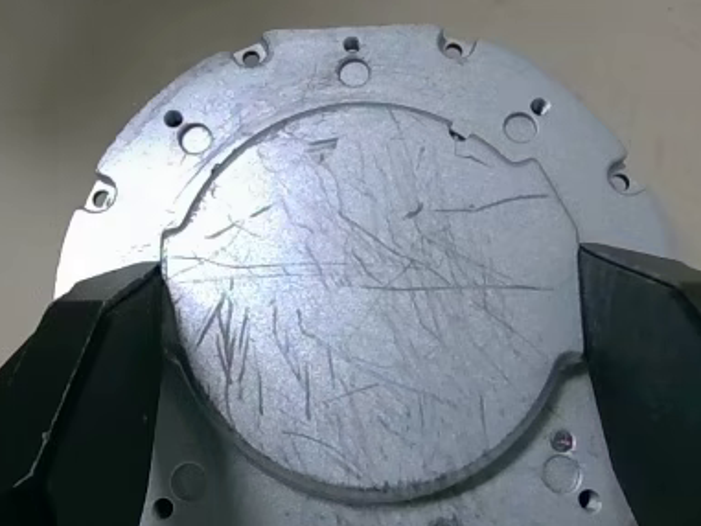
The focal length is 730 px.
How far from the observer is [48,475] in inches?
2.38

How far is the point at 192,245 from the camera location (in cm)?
9.9

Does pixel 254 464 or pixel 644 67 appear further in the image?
pixel 644 67

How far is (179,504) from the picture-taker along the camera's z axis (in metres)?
0.094

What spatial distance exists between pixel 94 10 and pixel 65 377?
106mm

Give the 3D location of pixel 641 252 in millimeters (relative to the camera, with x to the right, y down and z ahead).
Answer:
(37, -1, 97)

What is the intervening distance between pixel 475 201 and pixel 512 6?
0.072 metres

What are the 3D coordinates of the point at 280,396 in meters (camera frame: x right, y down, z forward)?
(-0.009, 0.017, 0.096)

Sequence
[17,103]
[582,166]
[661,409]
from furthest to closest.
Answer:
[17,103], [582,166], [661,409]

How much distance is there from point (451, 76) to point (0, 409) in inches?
2.89

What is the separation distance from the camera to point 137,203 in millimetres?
101

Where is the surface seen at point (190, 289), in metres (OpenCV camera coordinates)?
(-0.022, 0.004, 0.098)

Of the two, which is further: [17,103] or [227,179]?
[17,103]

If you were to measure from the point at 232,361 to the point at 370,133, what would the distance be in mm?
37

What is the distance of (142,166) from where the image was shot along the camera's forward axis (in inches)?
4.01

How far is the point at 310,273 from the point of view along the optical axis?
0.099 metres

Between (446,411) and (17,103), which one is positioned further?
(17,103)

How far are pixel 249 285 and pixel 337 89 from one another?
31mm

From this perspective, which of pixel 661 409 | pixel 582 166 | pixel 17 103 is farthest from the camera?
pixel 17 103

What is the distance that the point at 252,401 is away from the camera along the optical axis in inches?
3.75

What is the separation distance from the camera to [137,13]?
147 mm

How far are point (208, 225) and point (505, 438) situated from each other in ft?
0.158

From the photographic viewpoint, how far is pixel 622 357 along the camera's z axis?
0.091 meters
